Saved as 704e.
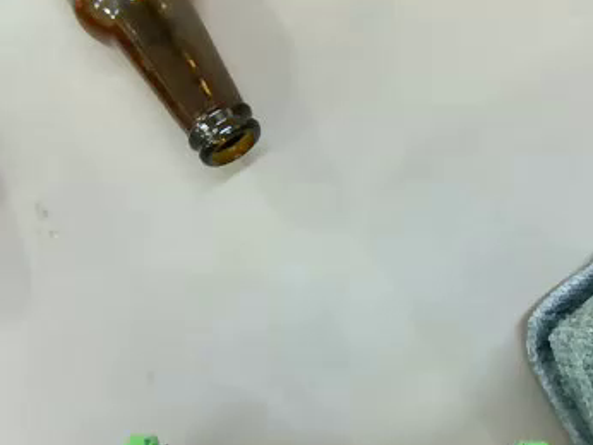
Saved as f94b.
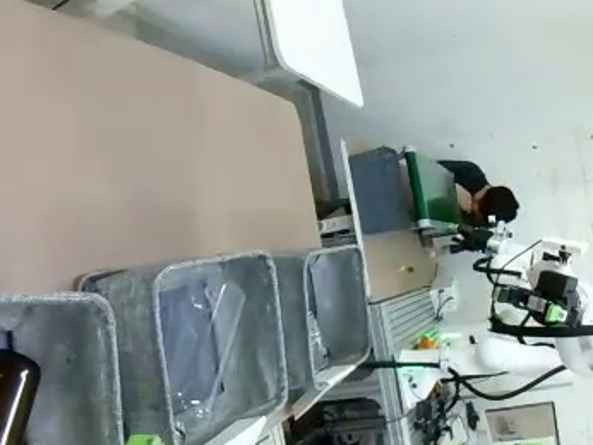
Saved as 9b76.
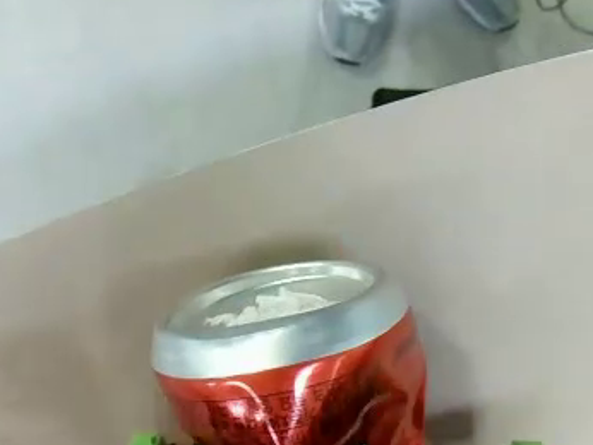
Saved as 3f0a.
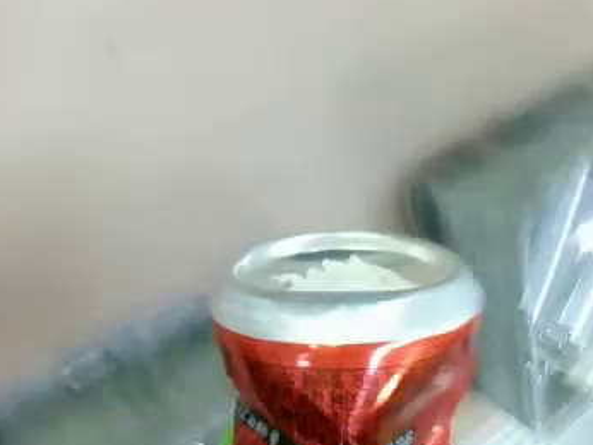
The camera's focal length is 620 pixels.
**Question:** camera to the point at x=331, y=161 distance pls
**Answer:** 39.3 cm

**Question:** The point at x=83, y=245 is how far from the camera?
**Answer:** 32.6 cm

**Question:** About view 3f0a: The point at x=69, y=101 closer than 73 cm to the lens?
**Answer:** yep

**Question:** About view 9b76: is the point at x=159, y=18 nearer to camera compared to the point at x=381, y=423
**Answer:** nope

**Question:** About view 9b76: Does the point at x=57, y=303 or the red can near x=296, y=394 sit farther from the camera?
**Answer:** the point at x=57, y=303

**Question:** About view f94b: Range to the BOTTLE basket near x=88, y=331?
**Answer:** 52.2 cm

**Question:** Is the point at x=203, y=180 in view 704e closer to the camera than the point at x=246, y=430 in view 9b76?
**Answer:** nope

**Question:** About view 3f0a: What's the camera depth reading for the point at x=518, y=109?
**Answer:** 46.4 cm

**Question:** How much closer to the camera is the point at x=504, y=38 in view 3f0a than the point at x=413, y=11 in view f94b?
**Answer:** 283.8 cm

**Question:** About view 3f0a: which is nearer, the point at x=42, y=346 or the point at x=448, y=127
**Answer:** the point at x=42, y=346

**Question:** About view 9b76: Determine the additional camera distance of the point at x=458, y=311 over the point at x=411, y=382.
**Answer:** 3.5 cm

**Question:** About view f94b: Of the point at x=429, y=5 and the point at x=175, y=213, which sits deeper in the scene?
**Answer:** the point at x=429, y=5

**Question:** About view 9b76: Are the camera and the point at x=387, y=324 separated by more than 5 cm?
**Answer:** yep

